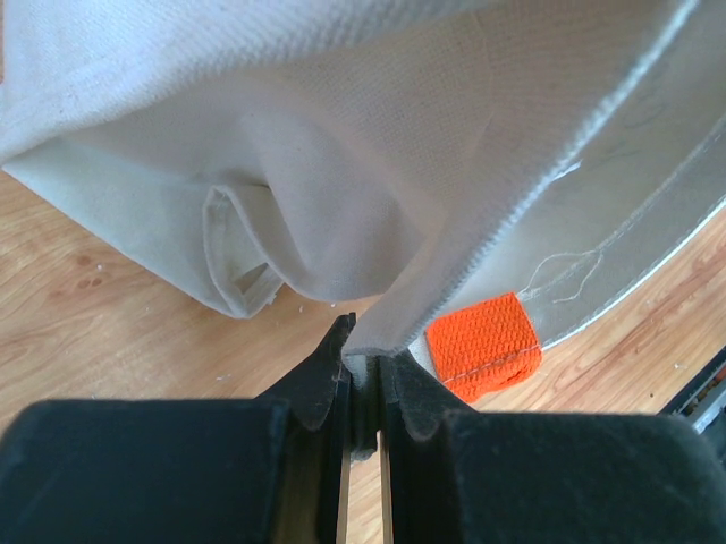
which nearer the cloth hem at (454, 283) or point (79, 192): the cloth hem at (454, 283)
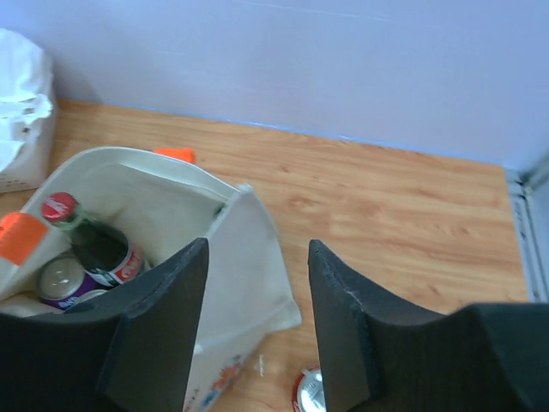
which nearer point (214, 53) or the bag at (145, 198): the bag at (145, 198)
